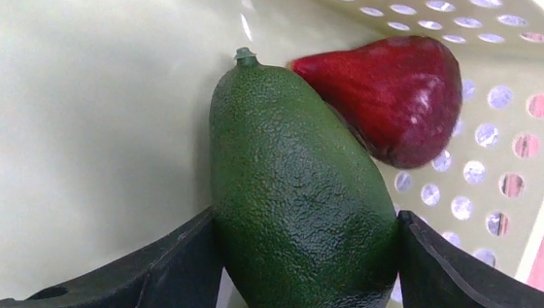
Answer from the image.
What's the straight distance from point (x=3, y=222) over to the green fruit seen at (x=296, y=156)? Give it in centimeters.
8.8 cm
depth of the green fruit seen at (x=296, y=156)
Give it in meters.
0.119 m
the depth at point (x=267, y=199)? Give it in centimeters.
11.8 cm
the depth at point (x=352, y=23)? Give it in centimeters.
16.5 cm
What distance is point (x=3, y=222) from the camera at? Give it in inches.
5.2 in
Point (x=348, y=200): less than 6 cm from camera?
No
